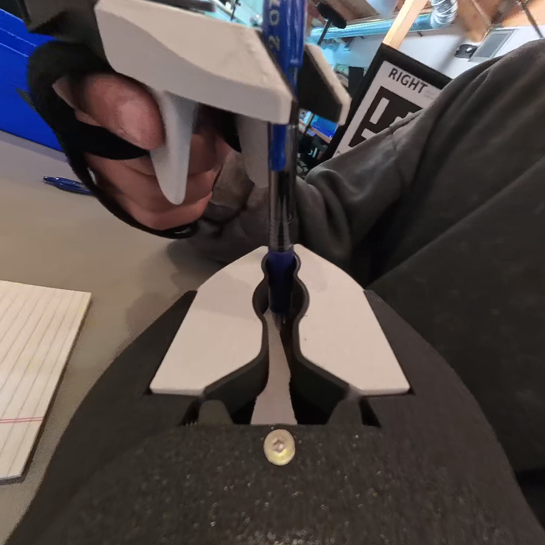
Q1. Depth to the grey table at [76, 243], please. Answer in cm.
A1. 27 cm

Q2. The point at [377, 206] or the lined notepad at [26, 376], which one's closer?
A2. The lined notepad at [26, 376]

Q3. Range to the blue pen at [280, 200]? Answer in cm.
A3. 9 cm

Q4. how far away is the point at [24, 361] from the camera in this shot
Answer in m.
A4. 0.17 m

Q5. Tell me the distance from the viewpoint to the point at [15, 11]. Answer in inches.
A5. 57 in

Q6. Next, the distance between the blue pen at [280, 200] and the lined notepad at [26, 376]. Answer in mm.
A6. 196 mm

